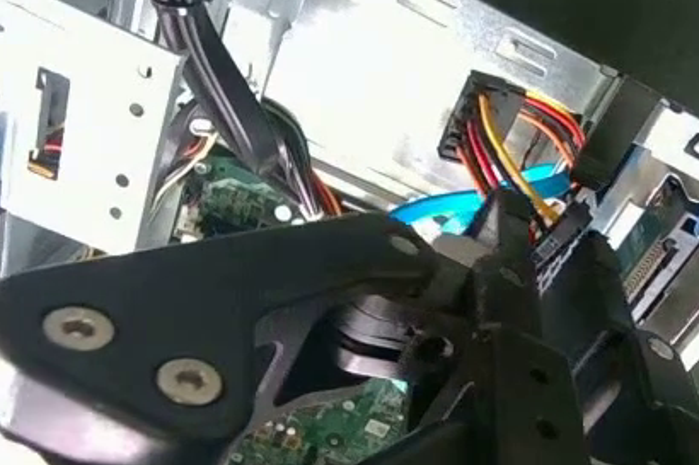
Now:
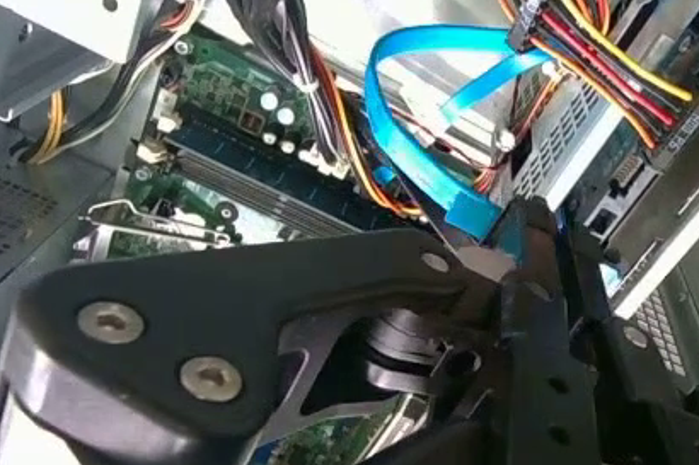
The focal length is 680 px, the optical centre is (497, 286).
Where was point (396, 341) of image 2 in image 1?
moved
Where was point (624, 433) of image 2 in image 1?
on the gripper
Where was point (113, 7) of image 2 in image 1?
[118, 215]
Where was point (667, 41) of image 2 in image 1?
[635, 209]
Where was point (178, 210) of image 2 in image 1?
hidden
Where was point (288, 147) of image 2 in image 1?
hidden
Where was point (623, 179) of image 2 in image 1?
hidden
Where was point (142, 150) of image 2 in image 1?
hidden
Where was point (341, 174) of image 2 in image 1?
hidden
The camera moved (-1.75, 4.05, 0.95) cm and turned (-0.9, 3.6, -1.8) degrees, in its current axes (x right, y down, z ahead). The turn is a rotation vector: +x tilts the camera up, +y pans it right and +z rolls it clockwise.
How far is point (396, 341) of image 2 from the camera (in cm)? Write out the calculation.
Match in image 1: it moved, so can't triangulate
Depth by eye: about 10.6 cm
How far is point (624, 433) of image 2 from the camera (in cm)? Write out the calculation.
Match in image 1: it moves with the camera, so can't triangulate
Depth by eye: about 10.5 cm
